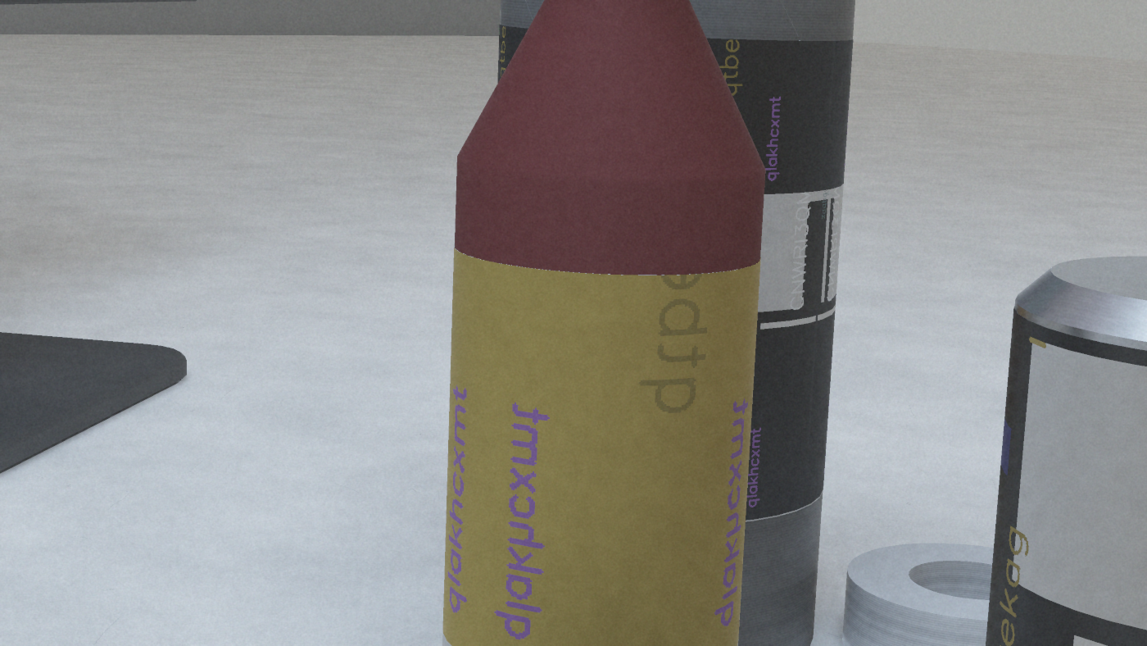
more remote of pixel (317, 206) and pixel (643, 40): pixel (317, 206)
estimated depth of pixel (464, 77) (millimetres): 2977
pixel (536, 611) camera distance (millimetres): 383
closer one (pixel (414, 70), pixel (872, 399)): pixel (872, 399)
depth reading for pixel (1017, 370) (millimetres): 236
